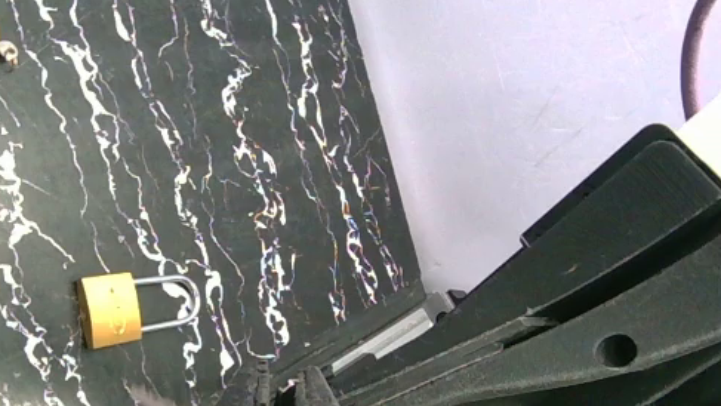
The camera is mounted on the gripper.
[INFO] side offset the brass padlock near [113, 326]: Left: 14.1 centimeters
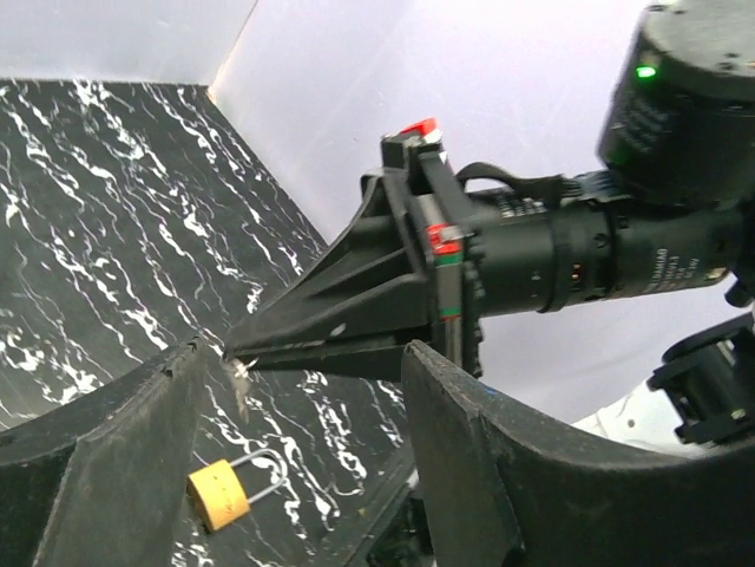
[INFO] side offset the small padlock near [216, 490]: Left: 8.7 centimeters
